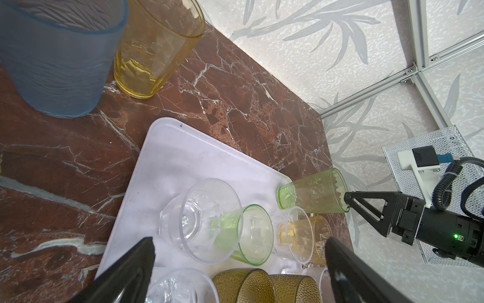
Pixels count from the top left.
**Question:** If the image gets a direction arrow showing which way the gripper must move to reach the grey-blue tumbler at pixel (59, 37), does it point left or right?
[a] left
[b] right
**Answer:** [a]

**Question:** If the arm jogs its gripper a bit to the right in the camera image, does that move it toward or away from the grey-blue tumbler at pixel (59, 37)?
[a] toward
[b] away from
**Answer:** [b]

